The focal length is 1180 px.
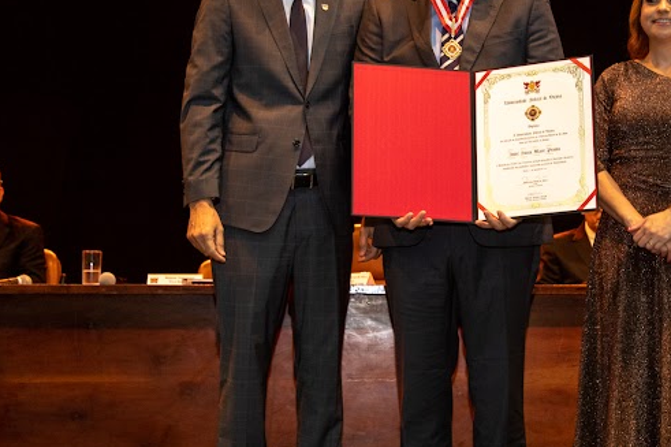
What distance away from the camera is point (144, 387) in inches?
149

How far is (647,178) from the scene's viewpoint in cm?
279

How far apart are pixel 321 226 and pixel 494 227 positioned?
0.43 metres

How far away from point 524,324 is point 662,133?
1.86 feet

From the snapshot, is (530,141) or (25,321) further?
(25,321)

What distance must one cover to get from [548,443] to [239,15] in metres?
1.73

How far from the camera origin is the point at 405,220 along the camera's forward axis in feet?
8.93

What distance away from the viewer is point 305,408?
9.58 ft

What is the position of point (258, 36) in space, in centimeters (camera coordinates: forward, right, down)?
(293, -19, -46)

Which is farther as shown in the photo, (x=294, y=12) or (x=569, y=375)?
(x=569, y=375)

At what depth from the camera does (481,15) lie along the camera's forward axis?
2.88 metres

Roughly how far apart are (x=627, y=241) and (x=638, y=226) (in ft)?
0.41

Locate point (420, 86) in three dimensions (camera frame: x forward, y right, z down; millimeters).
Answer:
(2791, 201, -325)

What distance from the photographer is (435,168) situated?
279 cm

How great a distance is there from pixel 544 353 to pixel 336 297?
1105 mm

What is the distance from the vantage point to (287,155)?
285 cm

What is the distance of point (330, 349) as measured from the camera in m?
2.92

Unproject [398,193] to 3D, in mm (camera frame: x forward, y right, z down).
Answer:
(2759, 147, -71)

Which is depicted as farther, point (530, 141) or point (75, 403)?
point (75, 403)

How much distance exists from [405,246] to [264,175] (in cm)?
38

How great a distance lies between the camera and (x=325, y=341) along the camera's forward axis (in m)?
2.92
